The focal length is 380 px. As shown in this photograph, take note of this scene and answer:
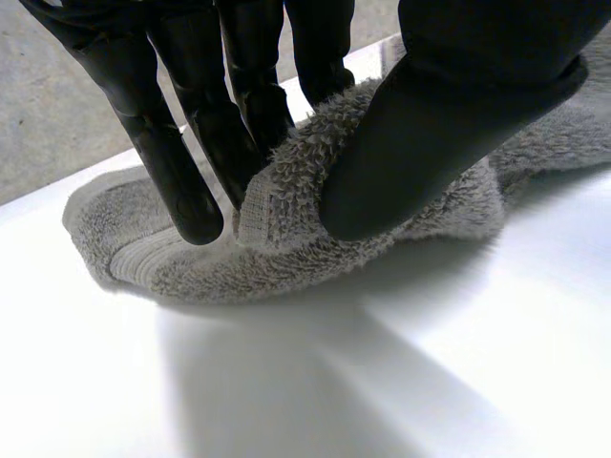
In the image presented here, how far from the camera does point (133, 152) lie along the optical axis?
0.636m

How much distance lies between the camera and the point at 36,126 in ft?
1.905

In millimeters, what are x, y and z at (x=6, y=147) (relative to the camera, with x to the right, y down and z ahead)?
(-459, -130, 568)

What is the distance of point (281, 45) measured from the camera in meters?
0.753

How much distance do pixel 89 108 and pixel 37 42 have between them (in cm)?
10.6

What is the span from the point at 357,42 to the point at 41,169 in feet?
2.233

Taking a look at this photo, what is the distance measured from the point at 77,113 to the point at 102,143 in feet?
0.190

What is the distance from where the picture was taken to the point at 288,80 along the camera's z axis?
2.526 ft

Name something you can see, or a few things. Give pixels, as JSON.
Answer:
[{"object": "towel", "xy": [192, 272]}]

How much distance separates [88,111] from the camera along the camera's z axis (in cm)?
61.1

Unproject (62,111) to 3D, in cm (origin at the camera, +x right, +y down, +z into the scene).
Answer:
(-38.9, -19.3, 59.2)

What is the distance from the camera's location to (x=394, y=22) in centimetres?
88.5

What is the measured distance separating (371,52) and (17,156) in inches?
27.45

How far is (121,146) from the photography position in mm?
651

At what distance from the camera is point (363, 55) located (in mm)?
802
